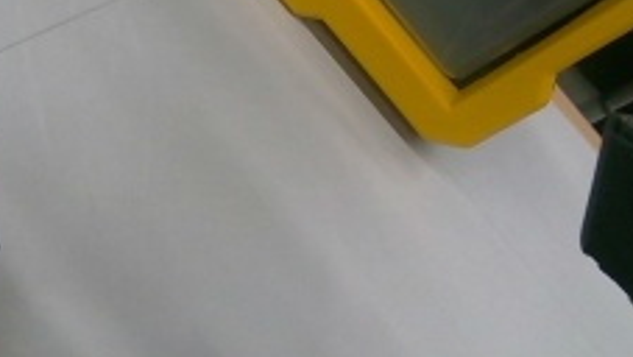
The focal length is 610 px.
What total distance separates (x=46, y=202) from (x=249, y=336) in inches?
2.25

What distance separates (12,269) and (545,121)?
0.971ft

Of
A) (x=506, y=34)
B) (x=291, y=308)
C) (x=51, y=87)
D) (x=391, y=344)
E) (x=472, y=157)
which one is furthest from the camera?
(x=472, y=157)

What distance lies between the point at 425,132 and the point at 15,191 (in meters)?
0.148

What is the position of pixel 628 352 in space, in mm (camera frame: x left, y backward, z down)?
(-127, -277, 71)

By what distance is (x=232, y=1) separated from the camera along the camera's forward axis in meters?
0.201

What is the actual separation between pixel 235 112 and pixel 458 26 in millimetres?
87

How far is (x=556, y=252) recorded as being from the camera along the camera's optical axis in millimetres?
276

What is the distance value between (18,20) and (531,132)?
25.8 cm

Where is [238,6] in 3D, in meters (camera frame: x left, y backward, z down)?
(0.027, -0.202, -0.059)

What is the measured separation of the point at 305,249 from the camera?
0.568ft

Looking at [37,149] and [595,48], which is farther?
[595,48]

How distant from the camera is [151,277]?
0.444 ft

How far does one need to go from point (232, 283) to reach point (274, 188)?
0.035m

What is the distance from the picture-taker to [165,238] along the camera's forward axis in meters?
0.142

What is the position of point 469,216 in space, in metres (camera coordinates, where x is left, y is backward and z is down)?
(-0.057, -0.242, 0.014)

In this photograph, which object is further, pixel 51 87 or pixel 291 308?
pixel 291 308

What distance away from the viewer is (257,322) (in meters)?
0.151

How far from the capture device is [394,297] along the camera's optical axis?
191mm

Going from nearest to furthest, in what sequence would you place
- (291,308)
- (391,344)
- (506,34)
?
(291,308)
(391,344)
(506,34)

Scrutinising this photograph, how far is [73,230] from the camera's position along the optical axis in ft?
0.415

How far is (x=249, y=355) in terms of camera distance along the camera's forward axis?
145 millimetres

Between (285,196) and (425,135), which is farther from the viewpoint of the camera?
(425,135)
